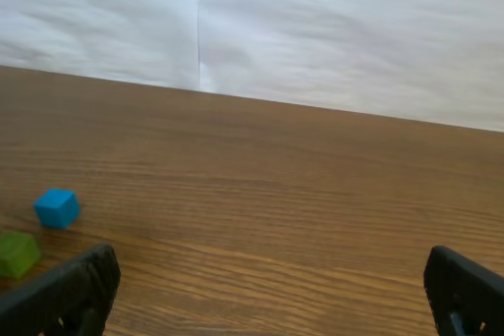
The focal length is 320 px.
From the end effector fingertips to the green cube located at column 10, row 253 it is 0.27 m.
Measured from the fingertips, the blue cube located at column 58, row 209 is 0.30 m away.
